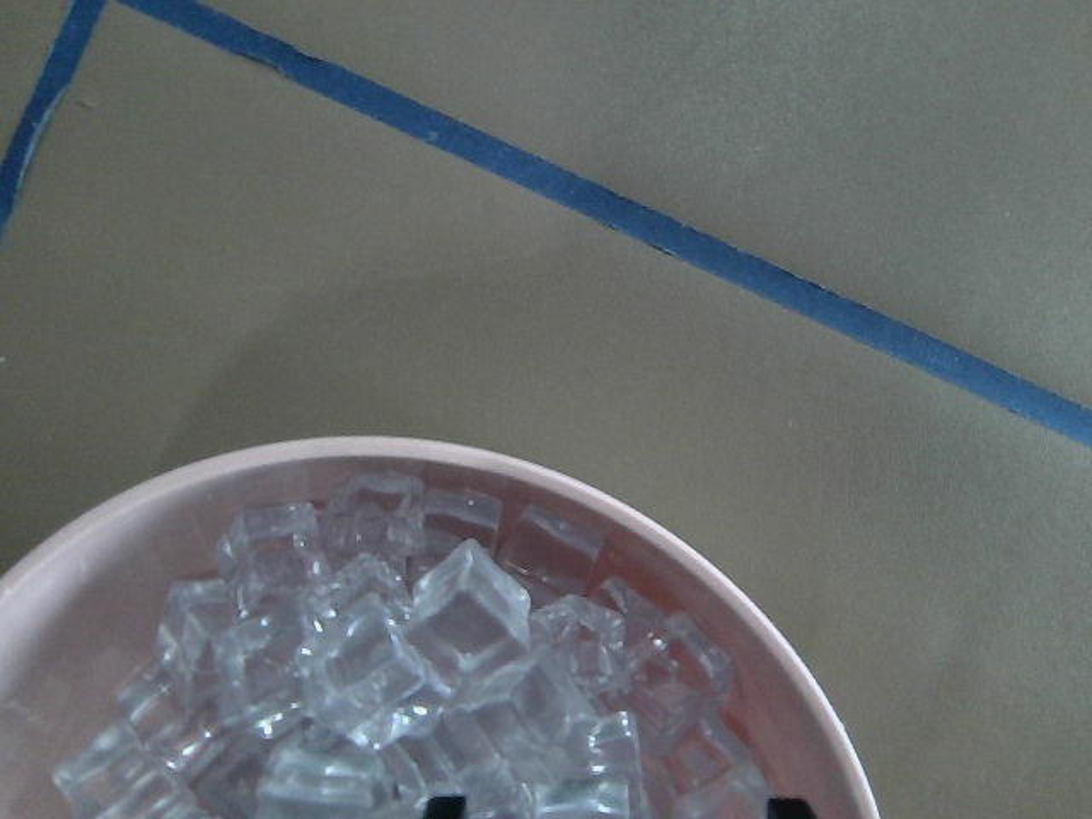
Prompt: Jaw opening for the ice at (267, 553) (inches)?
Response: Probably around 1 in.

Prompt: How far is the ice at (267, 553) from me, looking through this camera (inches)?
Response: It's about 8 in away.

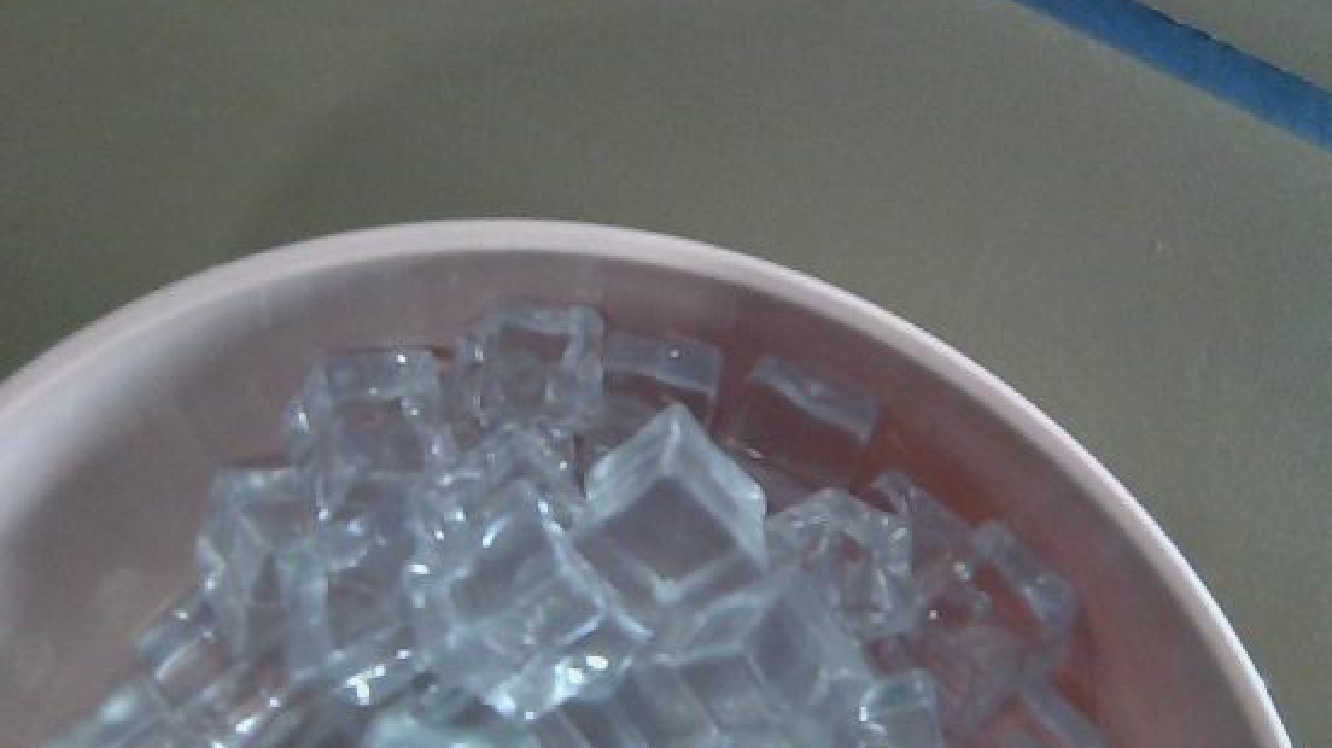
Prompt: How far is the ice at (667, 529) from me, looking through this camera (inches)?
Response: It's about 6 in away.

